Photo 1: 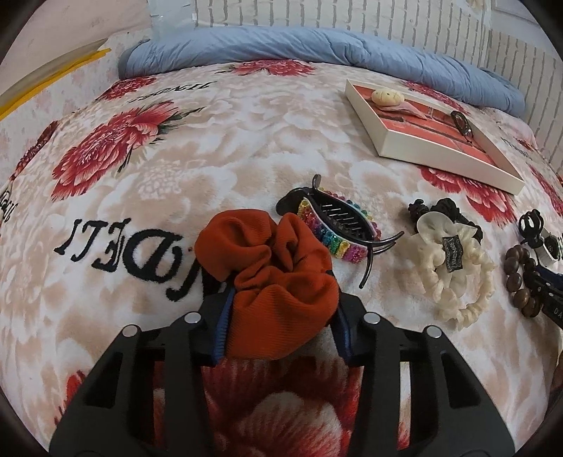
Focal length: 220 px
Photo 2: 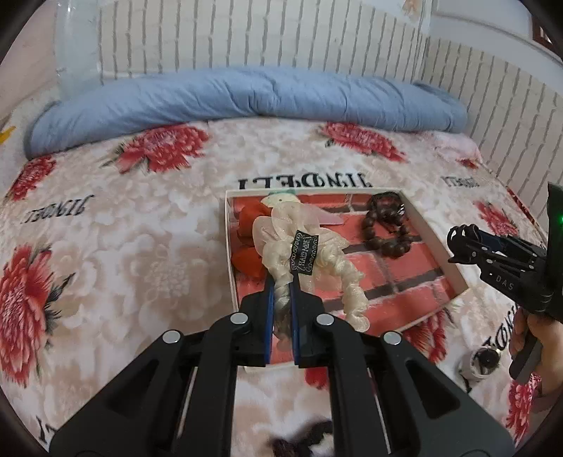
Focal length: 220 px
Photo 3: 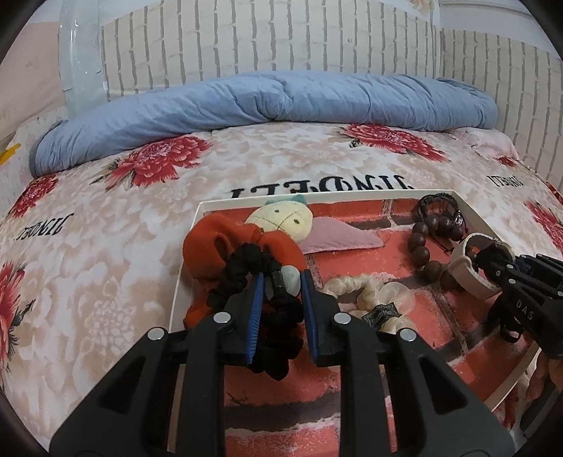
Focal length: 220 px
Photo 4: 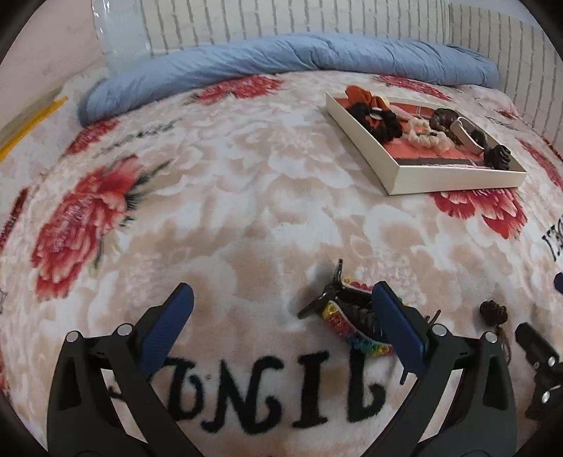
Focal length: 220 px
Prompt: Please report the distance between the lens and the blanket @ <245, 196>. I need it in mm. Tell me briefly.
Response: 202 millimeters or so.

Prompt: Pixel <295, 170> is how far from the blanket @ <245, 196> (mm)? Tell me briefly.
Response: Approximately 60 millimeters.

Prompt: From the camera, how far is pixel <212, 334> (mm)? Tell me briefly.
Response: That's 123 millimeters.

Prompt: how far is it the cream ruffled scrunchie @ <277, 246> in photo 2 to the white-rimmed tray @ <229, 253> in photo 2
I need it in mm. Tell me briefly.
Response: It comes to 118 millimeters.

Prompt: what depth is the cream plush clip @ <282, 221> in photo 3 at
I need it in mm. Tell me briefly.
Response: 166 millimeters or so.

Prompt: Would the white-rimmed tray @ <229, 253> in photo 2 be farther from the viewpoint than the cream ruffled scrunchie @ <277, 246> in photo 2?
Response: yes

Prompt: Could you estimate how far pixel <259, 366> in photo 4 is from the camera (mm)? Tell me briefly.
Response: Its depth is about 110 millimeters.

